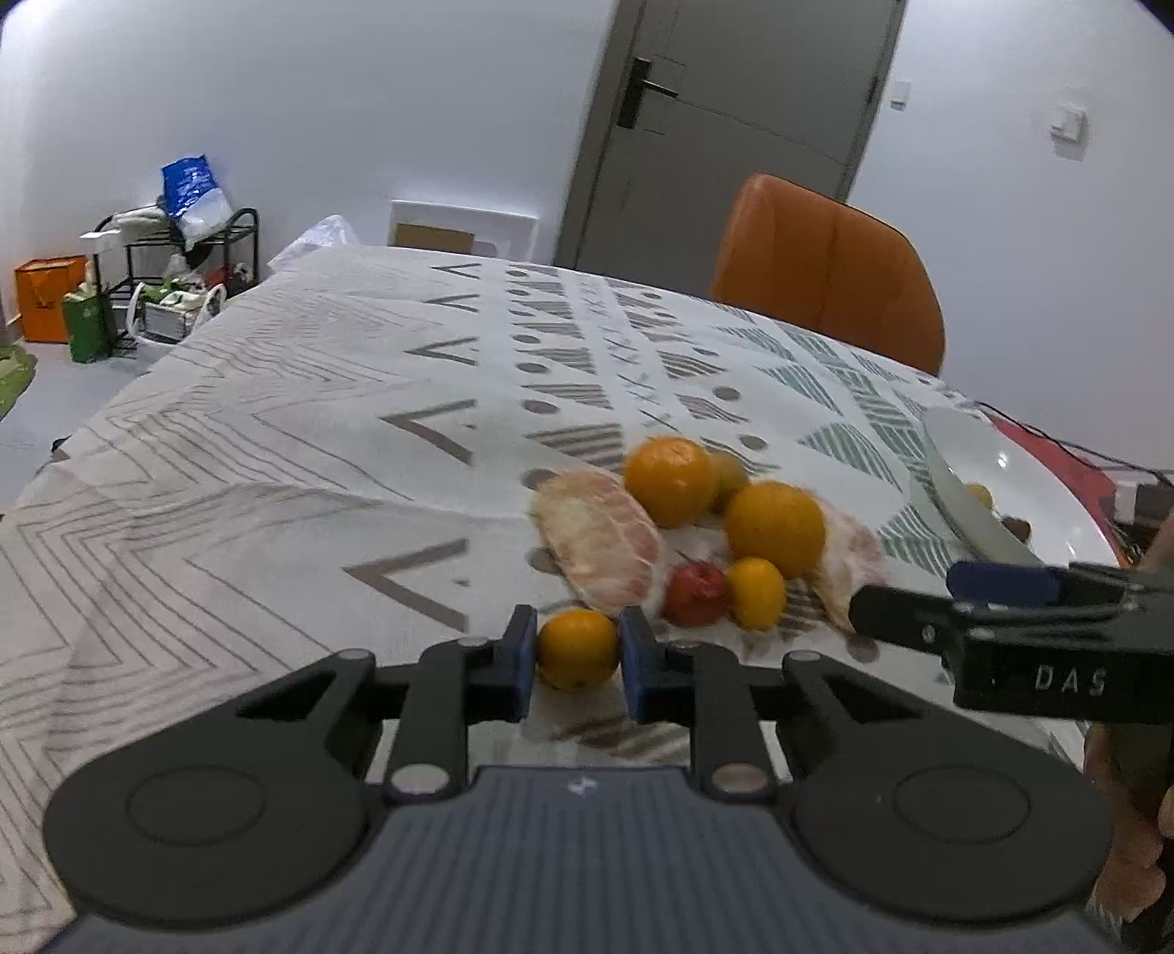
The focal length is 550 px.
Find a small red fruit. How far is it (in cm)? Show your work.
Location: (698, 588)
Edges: (695, 562), (695, 626)
Size in the image = 626 - 562 = 64 px
Actual size ~ 2.3 cm
Distance = focal length * actual size / size in the image = 550 * 2.3 / 64 = 19.8 cm
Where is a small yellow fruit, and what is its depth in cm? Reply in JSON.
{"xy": [756, 581], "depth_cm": 19.1}
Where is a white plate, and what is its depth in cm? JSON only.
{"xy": [968, 448], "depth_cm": 35.3}
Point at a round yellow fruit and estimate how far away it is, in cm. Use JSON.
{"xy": [772, 521], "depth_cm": 20.2}
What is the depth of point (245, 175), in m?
1.30
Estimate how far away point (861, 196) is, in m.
1.42
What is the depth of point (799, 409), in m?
0.35
